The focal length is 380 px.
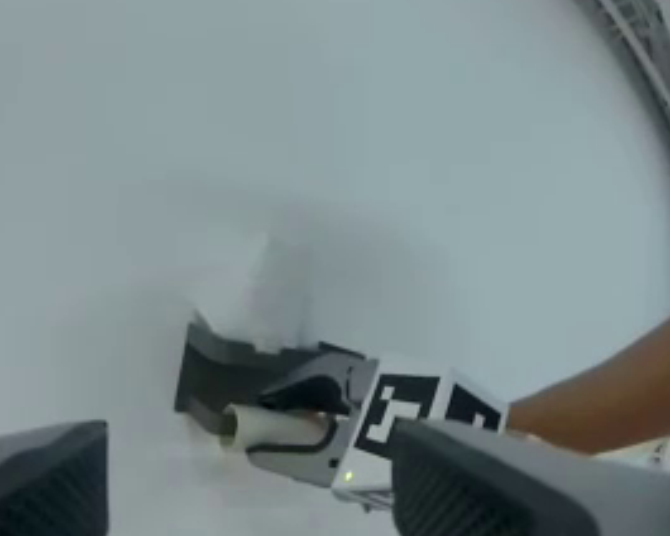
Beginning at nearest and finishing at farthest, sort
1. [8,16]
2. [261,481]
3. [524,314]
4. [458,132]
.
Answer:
[8,16], [261,481], [458,132], [524,314]

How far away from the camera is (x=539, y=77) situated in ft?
2.910

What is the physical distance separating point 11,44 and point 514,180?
2.772 feet

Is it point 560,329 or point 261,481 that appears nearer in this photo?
point 261,481

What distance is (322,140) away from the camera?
0.462 metres

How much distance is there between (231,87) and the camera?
38.8cm

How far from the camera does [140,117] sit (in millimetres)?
329

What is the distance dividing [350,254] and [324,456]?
26.7 centimetres

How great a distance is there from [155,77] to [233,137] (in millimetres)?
108

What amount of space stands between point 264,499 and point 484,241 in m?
0.534

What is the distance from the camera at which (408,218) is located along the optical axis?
55.3 centimetres

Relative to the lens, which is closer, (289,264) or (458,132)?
(289,264)

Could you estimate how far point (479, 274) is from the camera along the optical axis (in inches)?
25.99

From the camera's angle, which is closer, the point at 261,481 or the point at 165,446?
the point at 165,446

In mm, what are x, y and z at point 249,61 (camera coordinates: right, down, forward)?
(-94, -244, 402)

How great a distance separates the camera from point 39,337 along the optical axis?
279 millimetres

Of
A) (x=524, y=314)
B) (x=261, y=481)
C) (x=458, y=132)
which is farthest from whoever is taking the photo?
(x=524, y=314)

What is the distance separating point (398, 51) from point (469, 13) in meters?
0.302

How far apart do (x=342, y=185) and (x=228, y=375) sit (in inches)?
10.73

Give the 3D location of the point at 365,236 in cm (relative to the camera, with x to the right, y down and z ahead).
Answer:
(4.0, -4.1, 50.2)

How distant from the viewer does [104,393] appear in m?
0.317

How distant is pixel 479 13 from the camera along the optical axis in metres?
0.730

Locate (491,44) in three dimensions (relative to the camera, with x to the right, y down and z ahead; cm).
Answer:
(35.9, -47.5, 74.7)
